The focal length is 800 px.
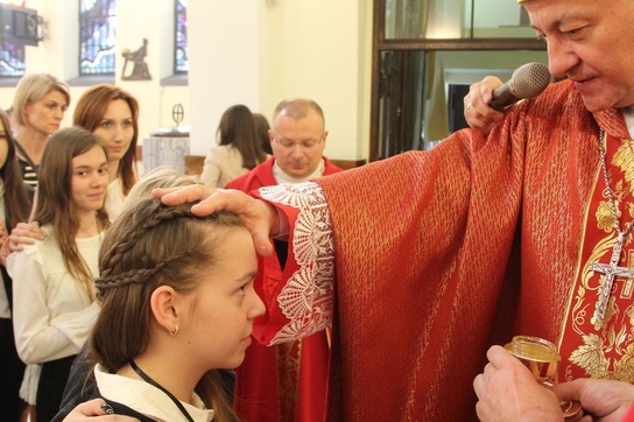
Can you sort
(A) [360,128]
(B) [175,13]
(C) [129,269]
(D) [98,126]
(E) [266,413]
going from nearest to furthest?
(C) [129,269]
(E) [266,413]
(D) [98,126]
(A) [360,128]
(B) [175,13]

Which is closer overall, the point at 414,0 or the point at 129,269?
the point at 129,269

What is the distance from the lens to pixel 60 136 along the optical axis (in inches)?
117

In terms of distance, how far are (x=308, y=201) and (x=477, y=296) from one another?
0.41 m

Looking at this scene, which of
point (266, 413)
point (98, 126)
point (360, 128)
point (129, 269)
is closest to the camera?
point (129, 269)

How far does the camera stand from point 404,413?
175 centimetres

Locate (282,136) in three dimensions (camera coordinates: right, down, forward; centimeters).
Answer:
(-17, -37, 396)

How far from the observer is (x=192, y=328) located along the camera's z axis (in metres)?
1.50

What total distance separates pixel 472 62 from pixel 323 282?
5754 mm

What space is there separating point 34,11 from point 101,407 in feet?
39.9

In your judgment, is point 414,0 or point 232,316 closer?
point 232,316

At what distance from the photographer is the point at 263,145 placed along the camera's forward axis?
17.4 feet

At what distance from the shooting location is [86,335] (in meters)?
2.71

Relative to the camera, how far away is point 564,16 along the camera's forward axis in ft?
5.17

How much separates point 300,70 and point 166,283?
543 centimetres

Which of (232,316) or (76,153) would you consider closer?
(232,316)

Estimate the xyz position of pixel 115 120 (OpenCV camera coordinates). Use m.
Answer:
(-0.99, -0.45, 3.90)

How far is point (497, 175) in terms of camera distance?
5.74 ft

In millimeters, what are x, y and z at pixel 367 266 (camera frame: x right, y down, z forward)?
(108, 119, 1710)

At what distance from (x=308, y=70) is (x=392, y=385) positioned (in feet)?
17.2

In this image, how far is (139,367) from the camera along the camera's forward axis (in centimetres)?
150

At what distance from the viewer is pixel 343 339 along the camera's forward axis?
1755 mm

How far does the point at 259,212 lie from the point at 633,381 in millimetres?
809
